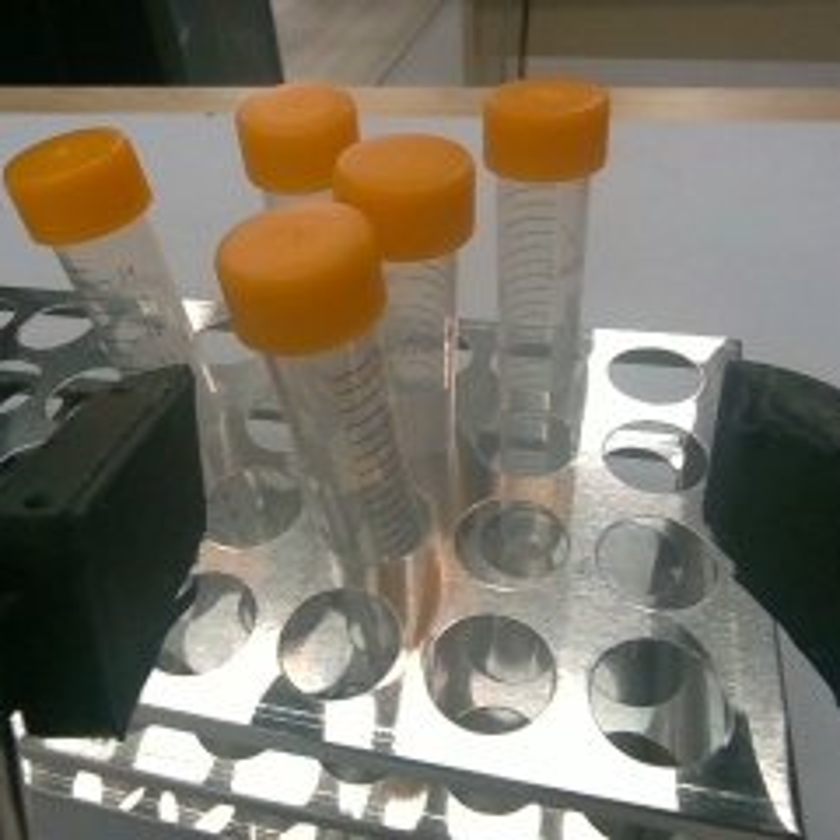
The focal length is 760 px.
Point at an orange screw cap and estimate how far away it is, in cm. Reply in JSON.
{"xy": [295, 253], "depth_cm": 9.1}
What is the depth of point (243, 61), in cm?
185.5
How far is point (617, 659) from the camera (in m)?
0.110
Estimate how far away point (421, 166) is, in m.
0.109
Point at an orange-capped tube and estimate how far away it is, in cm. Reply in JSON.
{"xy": [295, 117], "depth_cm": 12.6}
